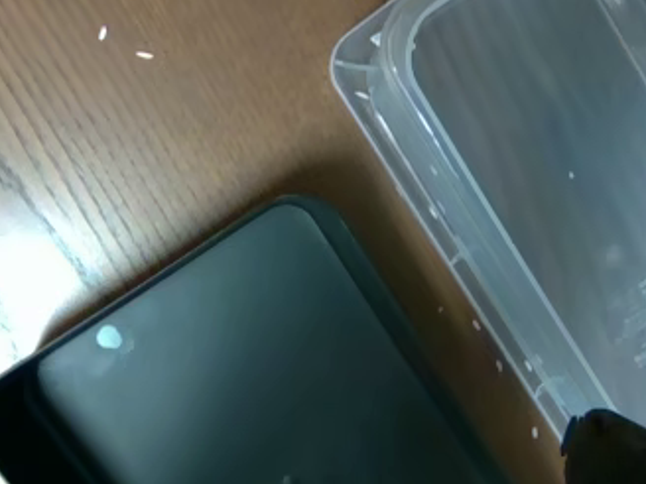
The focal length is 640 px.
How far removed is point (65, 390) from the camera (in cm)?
31.3

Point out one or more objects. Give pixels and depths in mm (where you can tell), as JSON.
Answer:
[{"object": "black tray", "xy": [260, 398], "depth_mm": 328}, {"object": "clear tub", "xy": [615, 162]}]

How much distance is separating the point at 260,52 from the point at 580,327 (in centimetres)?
21.3

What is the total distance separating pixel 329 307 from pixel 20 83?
183 mm

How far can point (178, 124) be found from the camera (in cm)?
29.7

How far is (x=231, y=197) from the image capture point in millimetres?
307

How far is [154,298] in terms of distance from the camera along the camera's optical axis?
311 millimetres

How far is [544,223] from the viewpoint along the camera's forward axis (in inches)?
12.96

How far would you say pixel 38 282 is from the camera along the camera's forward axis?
30.2 cm

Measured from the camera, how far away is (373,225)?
1.046 feet

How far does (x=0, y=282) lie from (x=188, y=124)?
0.12 meters

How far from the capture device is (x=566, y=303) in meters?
0.34

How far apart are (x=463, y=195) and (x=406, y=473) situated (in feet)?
0.49

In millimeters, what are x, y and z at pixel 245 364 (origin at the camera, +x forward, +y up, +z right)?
(323, -62, -40)

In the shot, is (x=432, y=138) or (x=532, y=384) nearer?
(x=432, y=138)

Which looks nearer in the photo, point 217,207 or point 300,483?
point 217,207

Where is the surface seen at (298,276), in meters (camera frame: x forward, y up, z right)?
(0.319, -0.017, -0.013)
